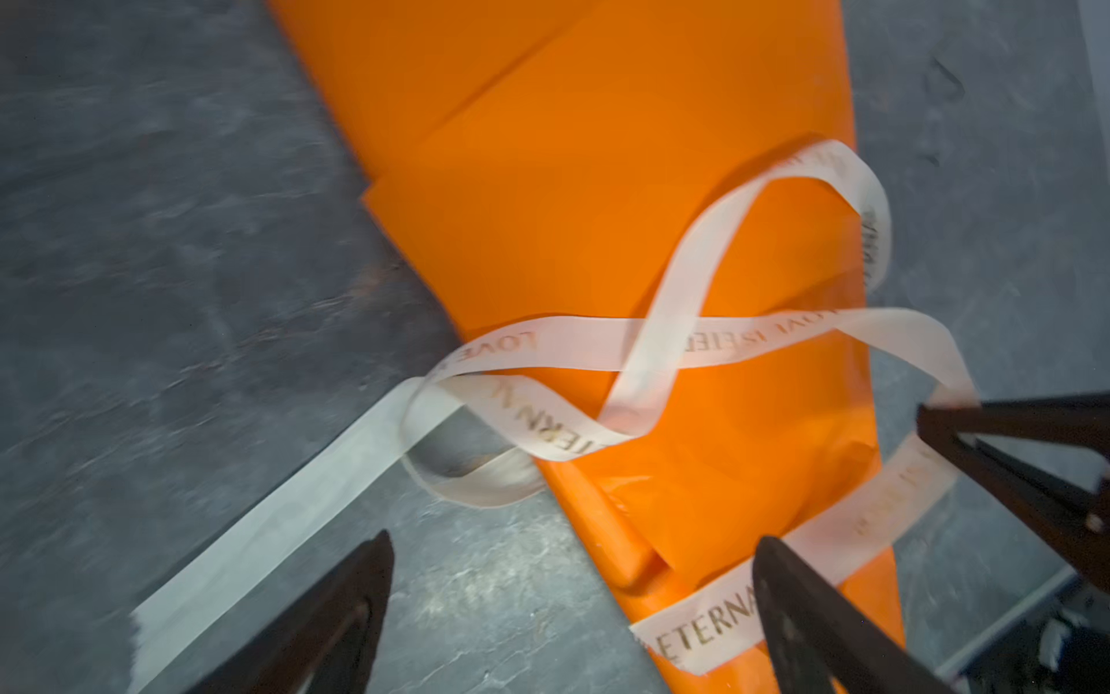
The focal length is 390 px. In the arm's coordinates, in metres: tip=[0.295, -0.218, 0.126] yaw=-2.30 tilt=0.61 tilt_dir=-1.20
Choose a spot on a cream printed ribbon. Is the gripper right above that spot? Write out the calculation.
Cream printed ribbon: at (707, 627)
Where the gripper would land: (490, 463)
Offset right in the picture: about 0.091 m
Offset up in the picture: about -0.064 m
Picture right, in the arm's axes = (cos(yaw), sin(yaw)) = (cos(-2.30), sin(-2.30)) = (-0.666, -0.746)
Picture up, in the arm's axes = (-sin(yaw), cos(yaw)) = (0.746, -0.666)
Move = offset right * picture right + offset up * picture up = 0.091 * (-0.666, -0.746) + (-0.064) * (0.746, -0.666) = (-0.108, -0.025) m
Goal = tip + move = (0.295, -0.218) + (-0.108, -0.025) = (0.187, -0.243) m
Length of the move = sqrt((-0.108)^2 + (-0.025)^2) = 0.111 m
Lined up (within 0.02 m)? 0.111 >= 0.02, so no
